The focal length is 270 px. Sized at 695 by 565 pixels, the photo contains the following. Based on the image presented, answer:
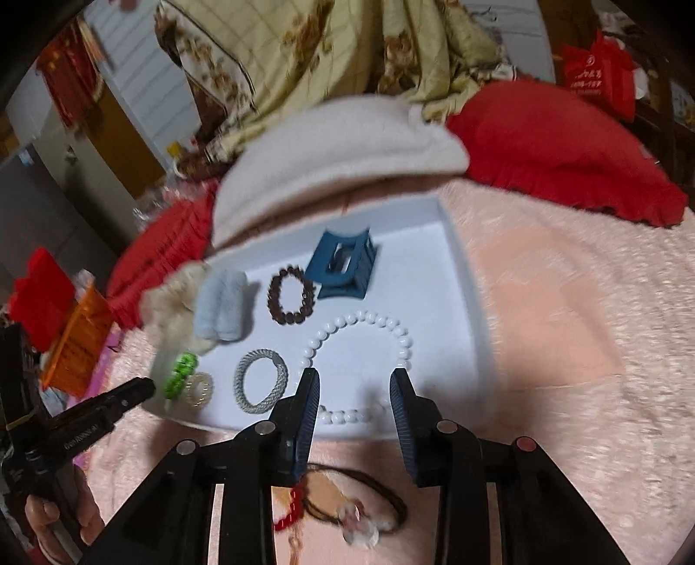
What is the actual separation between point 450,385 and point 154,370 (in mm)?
315

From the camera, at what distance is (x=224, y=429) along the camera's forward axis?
205 mm

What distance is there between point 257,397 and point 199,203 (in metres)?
0.390

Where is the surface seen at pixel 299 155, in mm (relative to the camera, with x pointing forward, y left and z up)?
(300, 64, 196)

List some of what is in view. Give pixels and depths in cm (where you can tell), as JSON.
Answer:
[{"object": "white tray", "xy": [461, 278], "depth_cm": 20.1}, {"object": "white pillow", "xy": [339, 148], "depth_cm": 28.1}, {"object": "grey braided ring", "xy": [243, 383]}, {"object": "charm", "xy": [361, 522], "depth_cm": 12.8}, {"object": "white bead bracelet", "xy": [361, 315]}, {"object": "orange basket", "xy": [78, 339]}]

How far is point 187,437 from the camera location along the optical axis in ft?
0.702

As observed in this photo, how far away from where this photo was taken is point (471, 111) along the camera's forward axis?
0.296 m

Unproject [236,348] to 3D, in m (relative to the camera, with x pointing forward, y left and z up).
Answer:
(0.257, 0.116, -0.041)

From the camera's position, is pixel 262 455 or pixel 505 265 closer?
pixel 262 455

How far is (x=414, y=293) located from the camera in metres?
0.219

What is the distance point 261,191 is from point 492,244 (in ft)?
0.960

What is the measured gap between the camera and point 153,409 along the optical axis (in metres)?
0.229

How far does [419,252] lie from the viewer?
24.2cm

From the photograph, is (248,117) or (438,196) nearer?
(438,196)

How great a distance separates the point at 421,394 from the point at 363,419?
1.70 inches

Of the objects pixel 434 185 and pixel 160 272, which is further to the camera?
pixel 160 272

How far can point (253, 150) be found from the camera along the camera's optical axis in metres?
0.369

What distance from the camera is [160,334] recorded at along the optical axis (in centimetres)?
26.0
